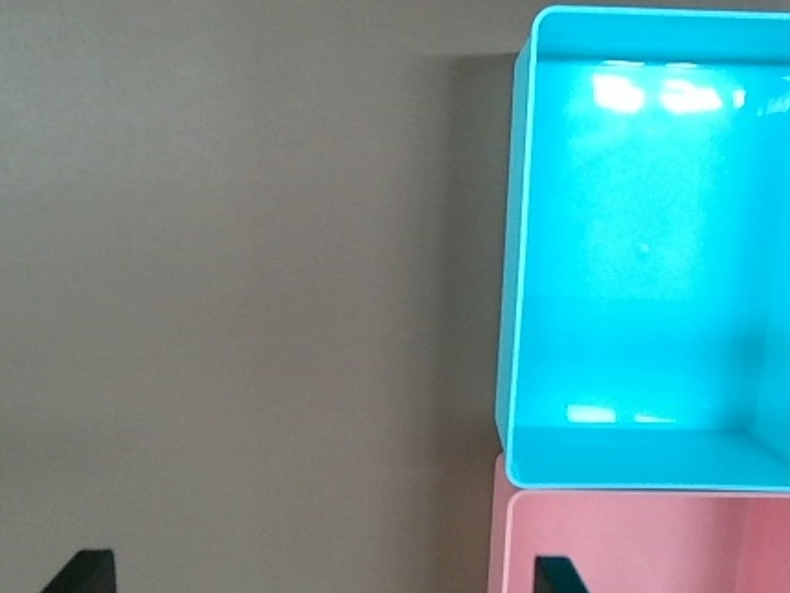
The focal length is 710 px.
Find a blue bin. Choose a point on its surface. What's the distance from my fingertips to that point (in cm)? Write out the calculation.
Where the fingertips would meet: pixel (330, 570), depth ≈ 16.4 cm
Blue bin: pixel (697, 180), depth ≈ 56.0 cm
Ahead = object depth - fingertip depth = 56.0 - 16.4 = 39.6 cm
Right of the fingertips ≈ 26.4 cm
Down from the fingertips ≈ -16.3 cm
Straight-line distance = sqrt(ahead^2 + right^2 + down^2) = sqrt(39.6^2 + 26.4^2 + (-16.3)^2) = 50.3 cm
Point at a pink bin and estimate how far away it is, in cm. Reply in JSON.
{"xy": [717, 575], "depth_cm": 61.3}
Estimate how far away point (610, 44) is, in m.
0.508
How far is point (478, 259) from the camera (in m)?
0.569
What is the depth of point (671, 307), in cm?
57.8
